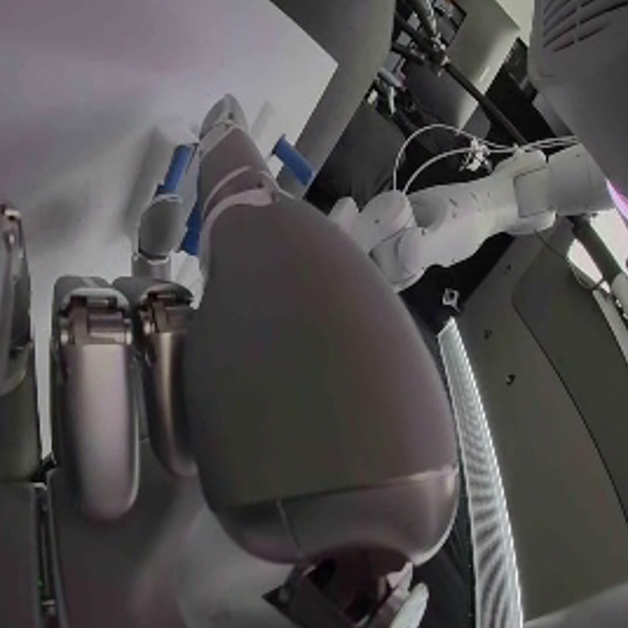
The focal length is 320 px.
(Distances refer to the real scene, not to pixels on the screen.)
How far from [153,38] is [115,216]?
0.076 metres

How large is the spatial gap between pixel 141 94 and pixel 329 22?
0.215 meters

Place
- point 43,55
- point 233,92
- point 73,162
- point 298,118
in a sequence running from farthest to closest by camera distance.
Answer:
1. point 298,118
2. point 233,92
3. point 73,162
4. point 43,55

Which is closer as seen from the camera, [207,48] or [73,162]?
[73,162]

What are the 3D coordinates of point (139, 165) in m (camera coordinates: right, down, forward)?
(-0.079, -0.055, 0.122)

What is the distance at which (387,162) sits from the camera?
149.1cm

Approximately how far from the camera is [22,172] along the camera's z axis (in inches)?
2.50

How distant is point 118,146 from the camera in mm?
101

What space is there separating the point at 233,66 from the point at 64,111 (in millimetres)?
100

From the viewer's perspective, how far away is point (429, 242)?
0.511 meters

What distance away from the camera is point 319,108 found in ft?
1.284

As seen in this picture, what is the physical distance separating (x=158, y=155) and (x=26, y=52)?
0.088 m

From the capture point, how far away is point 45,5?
1.60 inches

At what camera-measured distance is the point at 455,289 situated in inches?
157.45

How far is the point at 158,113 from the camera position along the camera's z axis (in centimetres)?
11.1

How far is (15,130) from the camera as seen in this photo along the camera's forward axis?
5.3 cm

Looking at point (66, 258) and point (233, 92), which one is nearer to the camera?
point (66, 258)

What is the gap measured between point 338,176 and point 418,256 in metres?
1.089

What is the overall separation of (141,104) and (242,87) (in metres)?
0.083

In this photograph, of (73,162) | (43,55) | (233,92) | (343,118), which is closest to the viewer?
(43,55)

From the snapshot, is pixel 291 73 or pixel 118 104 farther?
pixel 291 73

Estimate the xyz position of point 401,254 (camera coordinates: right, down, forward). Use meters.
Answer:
(0.143, -0.072, 0.509)

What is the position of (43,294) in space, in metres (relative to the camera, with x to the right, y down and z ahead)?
(-0.123, -0.003, 0.108)
